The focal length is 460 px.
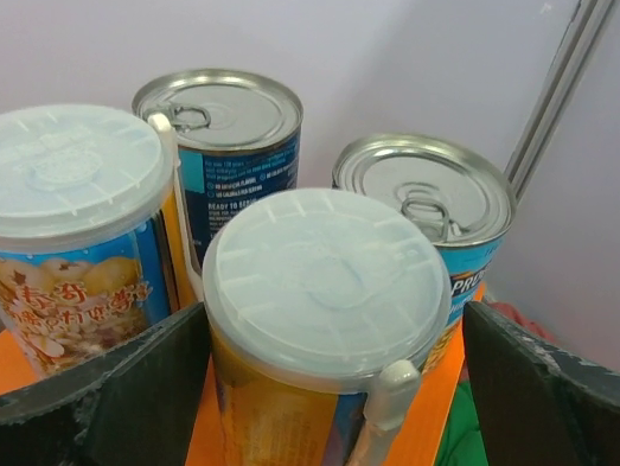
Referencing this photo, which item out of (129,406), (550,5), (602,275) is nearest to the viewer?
(129,406)

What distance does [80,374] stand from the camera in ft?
0.305

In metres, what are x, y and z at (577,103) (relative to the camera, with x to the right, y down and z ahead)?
(0.357, -0.173, 0.596)

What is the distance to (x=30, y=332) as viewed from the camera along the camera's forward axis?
0.155 meters

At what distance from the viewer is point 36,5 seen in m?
0.322

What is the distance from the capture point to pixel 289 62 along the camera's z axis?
42.7cm

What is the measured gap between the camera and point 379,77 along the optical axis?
482 mm

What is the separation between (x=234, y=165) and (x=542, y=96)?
1.820 feet

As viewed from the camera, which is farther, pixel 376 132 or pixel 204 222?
pixel 376 132

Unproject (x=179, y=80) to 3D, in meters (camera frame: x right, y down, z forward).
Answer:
(-0.070, -0.082, 0.257)

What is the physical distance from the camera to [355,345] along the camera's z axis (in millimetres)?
99

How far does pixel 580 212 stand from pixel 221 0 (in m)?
0.540

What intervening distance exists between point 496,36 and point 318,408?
0.528 m

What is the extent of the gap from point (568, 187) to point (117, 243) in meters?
0.658

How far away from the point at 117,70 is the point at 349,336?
13.59 inches

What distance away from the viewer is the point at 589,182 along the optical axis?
0.603m

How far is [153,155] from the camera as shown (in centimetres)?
14.8

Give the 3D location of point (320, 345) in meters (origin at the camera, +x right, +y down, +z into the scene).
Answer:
(0.002, 0.024, 0.099)

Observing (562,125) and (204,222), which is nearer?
(204,222)

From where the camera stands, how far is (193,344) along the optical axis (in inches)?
5.22

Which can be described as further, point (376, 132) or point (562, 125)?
point (562, 125)

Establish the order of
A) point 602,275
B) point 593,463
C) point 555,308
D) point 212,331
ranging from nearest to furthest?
point 593,463
point 212,331
point 602,275
point 555,308

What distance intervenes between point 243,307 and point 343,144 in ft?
1.428
